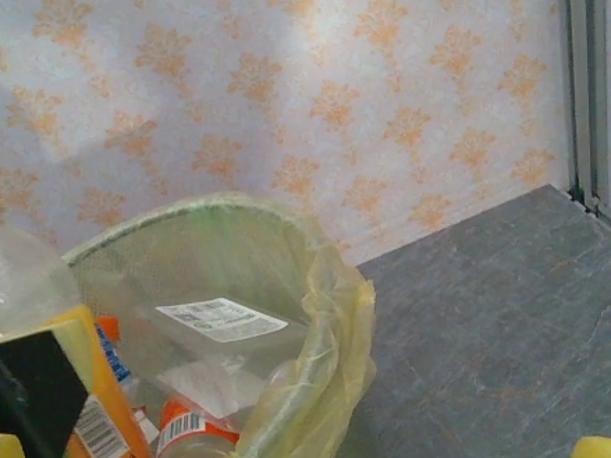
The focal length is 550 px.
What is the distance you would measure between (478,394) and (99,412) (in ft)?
1.24

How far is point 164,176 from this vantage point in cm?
60.9

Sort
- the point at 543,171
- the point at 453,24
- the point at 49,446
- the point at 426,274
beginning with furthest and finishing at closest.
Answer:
the point at 543,171 > the point at 426,274 > the point at 453,24 > the point at 49,446

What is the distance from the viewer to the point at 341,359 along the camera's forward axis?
0.26 m

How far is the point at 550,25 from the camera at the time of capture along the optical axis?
24.15 inches

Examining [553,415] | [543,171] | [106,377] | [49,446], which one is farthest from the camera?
[543,171]

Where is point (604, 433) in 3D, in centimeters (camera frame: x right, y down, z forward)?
(25.3, 17.3, 45.3)

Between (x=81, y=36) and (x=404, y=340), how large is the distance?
0.45 meters

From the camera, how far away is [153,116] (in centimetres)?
57.2

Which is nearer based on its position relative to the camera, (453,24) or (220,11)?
(220,11)

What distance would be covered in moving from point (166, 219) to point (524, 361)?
1.209 ft

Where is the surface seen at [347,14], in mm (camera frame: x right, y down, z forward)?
(42, -216, 562)

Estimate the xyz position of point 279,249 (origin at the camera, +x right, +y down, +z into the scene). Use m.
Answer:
(-0.019, 0.015, 0.388)

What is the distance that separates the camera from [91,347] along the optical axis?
0.26m

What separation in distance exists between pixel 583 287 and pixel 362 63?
13.19 inches

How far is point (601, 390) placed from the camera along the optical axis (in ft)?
1.58

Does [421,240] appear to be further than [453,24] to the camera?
Yes

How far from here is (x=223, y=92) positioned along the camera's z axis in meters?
0.57

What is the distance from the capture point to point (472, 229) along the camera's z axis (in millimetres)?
707

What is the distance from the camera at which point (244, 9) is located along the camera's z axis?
0.54 m

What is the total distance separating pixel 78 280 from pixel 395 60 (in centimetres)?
39.5

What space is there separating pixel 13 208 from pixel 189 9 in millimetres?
288

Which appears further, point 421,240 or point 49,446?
point 421,240
